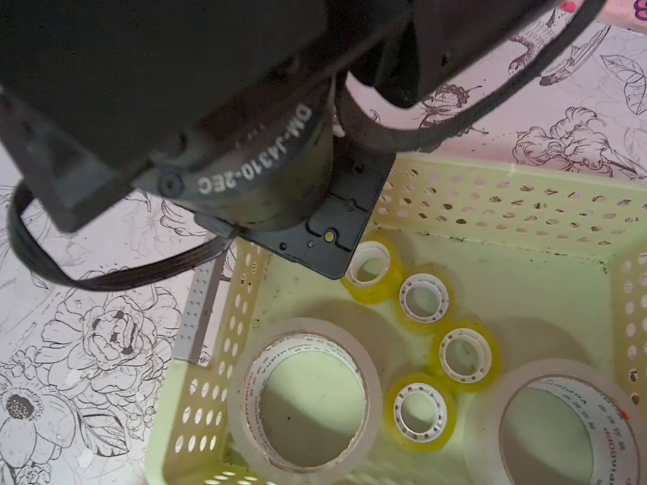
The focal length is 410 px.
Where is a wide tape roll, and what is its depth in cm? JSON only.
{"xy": [294, 337], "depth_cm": 26.8}
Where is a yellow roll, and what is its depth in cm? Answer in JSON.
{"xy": [422, 385], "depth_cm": 28.0}
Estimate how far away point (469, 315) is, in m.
0.310
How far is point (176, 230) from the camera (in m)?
0.346
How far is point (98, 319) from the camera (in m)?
0.324
